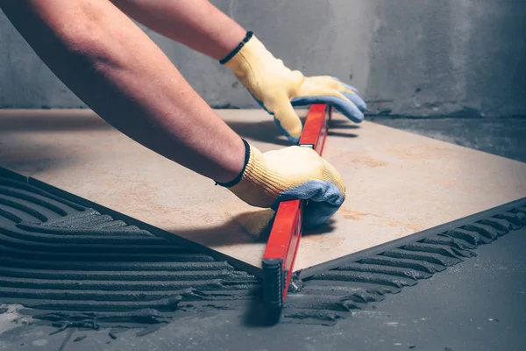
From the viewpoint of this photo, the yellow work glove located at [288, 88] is 139 cm away.
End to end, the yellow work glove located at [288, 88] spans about 22 cm.
